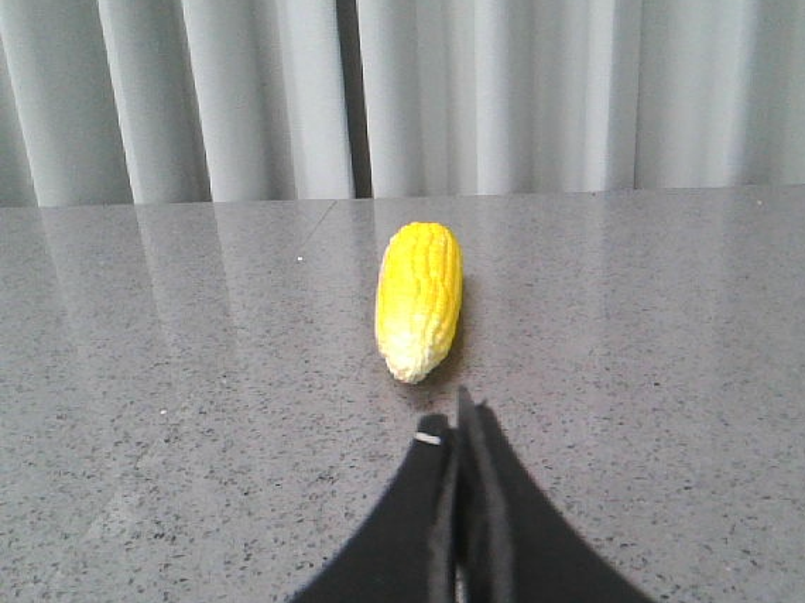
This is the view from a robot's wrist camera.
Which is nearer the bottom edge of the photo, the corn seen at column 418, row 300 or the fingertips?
The fingertips.
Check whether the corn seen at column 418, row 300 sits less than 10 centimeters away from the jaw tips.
No.
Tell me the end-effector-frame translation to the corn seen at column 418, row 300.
2.0 centimeters to the left, 6.9 centimeters down, 23.5 centimeters forward.
